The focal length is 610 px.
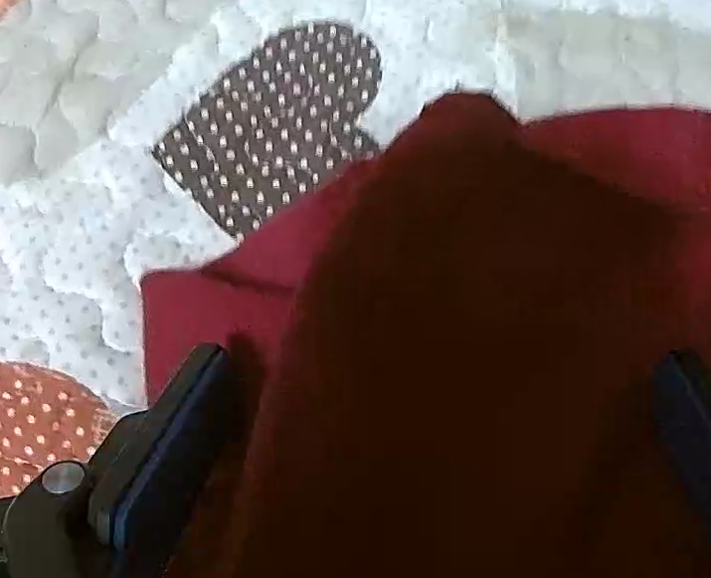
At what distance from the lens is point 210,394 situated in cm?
10.7

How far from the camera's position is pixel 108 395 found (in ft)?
0.47

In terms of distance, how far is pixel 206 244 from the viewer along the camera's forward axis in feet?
0.52

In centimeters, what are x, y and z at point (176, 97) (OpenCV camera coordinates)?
(-5.5, -5.5, 17.2)

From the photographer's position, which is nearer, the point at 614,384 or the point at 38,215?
the point at 614,384

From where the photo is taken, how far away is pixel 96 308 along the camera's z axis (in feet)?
0.49

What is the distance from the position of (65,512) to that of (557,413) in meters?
0.09

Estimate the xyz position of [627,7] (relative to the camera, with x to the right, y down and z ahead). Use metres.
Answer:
(0.099, -0.103, 0.192)

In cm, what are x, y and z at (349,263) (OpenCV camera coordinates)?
(-0.1, -0.5, 11.7)

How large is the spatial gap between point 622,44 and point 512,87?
5.0cm

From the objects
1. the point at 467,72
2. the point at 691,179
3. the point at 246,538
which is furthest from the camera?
the point at 467,72

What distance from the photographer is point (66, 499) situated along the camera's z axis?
0.249ft

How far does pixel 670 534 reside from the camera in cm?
10.1

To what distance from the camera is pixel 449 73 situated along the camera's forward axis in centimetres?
17.7

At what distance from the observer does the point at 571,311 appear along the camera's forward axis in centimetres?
11.9

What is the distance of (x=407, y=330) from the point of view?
0.11m

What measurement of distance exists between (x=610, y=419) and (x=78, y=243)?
138 mm

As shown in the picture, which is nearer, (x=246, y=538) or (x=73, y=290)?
(x=246, y=538)

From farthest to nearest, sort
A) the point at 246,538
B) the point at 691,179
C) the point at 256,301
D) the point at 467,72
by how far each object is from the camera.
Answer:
the point at 467,72
the point at 691,179
the point at 256,301
the point at 246,538

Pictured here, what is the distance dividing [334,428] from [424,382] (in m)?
0.02

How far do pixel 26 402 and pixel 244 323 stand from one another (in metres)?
0.07

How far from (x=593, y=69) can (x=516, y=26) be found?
29 mm

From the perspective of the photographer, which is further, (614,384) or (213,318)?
(213,318)
